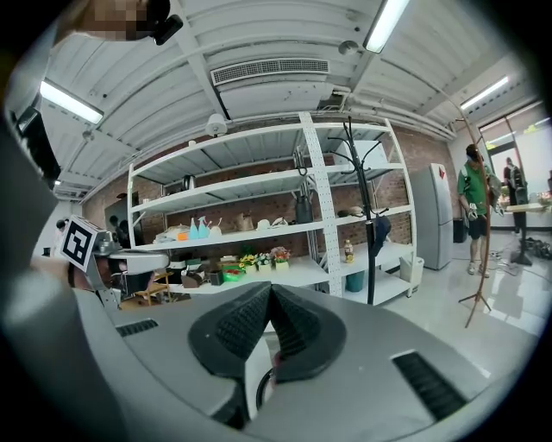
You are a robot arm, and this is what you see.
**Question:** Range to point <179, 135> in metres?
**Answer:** 1.51 meters

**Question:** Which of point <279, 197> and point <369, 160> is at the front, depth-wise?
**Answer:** Point <369, 160>

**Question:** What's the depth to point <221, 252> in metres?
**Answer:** 1.66 meters

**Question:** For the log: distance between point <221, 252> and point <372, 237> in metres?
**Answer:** 1.67 meters

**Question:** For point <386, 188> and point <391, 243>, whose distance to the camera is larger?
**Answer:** Point <386, 188>

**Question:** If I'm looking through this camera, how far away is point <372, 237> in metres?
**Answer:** 0.79 meters

